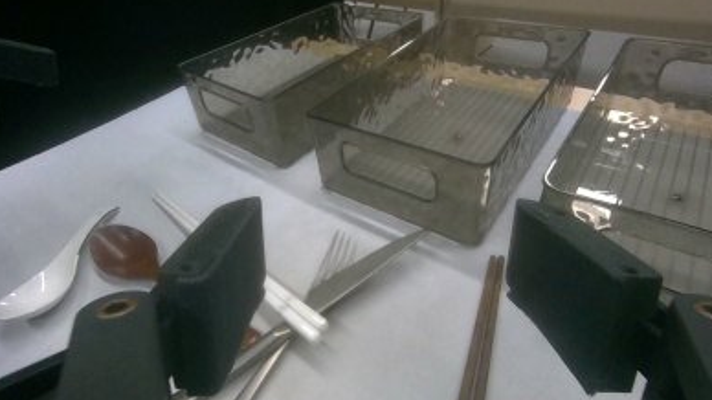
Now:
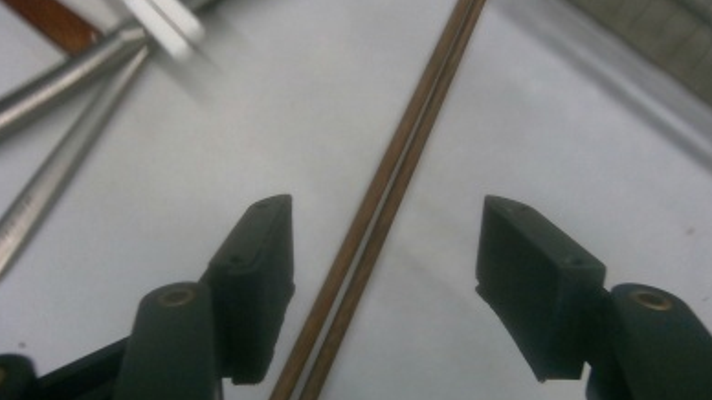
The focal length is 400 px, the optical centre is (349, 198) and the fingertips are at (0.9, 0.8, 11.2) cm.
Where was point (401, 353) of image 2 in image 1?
out of view
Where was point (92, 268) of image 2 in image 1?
out of view
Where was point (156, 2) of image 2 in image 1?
[298, 311]
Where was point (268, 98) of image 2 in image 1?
[368, 366]
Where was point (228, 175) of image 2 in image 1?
out of view
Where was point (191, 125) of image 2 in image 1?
[316, 390]
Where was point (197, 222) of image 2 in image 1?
out of view
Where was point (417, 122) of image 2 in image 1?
[476, 371]
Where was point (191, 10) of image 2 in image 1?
[319, 313]
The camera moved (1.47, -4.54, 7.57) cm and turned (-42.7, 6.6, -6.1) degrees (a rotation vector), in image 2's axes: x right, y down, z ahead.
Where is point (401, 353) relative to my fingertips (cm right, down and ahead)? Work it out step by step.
Match in image 1: out of view, so can't triangulate
Depth by eye: about 15.3 cm
Right of the camera = (x - centre x) * depth / focal length = (401 - 349) * 15.3 / 400 = 2.0 cm
Down from the camera = (y - centre y) * depth / focal length = (353 - 198) * 15.3 / 400 = 5.9 cm
Offset = (right, down, depth) - fingertips = (2.0, 5.9, 15.3) - (0.9, 0.8, 11.2) = (1.1, 5.1, 4.1) cm
Between the fingers? no
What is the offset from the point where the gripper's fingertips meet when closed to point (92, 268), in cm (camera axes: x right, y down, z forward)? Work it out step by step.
Match in image 1: out of view, so can't triangulate
Depth by eye: about 15.3 cm
Right of the camera = (x - centre x) * depth / focal length = (92 - 349) * 15.3 / 400 = -9.8 cm
Down from the camera = (y - centre y) * depth / focal length = (268 - 198) * 15.3 / 400 = 2.7 cm
Offset = (right, down, depth) - fingertips = (-9.8, 2.7, 15.3) - (0.9, 0.8, 11.2) = (-10.7, 1.9, 4.1) cm
Between the fingers? no
